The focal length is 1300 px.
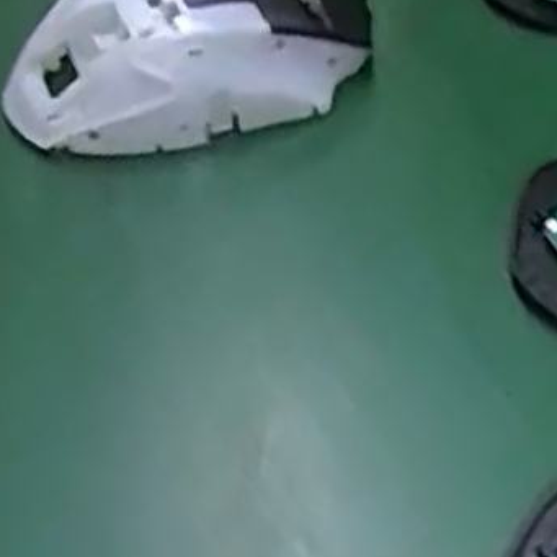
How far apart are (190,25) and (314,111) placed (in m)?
0.05

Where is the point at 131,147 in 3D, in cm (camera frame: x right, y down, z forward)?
(-4.3, -3.8, 37.9)

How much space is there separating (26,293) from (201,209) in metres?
0.06

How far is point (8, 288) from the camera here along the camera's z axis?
35.1 cm

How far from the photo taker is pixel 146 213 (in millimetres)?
370

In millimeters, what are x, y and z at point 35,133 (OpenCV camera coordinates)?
(-71, -43, 378)

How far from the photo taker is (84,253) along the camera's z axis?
357 millimetres

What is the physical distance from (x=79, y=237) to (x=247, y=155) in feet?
0.18

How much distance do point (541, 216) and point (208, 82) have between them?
0.335 ft

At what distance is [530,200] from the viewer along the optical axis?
14.17 inches

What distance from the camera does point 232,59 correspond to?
373 millimetres

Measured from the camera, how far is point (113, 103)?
37.2cm

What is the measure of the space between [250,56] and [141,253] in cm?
6.6

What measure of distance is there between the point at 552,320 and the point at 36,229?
5.58 inches

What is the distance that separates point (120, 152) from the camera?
1.247 ft

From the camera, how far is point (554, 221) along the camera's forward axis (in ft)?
1.15

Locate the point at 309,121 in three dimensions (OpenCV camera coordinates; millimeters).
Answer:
(9, -47, 388)

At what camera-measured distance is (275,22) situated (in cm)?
38.3
